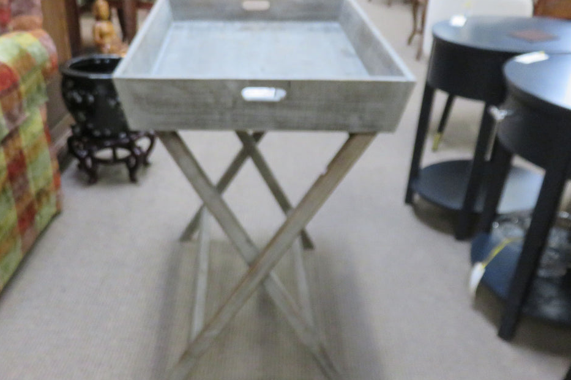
distance from camera to the tray handle cutout at (262, 94) ... 1.23m
distance from camera to the surface at (546, 304) ... 1.62m
distance from camera to the side table lower shelf at (455, 187) ... 2.02m
distance from camera to the x-shaped leg brace at (264, 255) ... 1.38m
distance from camera to the surface at (155, 321) ... 1.68m
distance from camera to the surface at (183, 7) ... 1.63m
depth at the surface at (157, 255) ... 1.88m
direct distance the tray handle cutout at (262, 94)–the surface at (183, 7) ... 0.49m
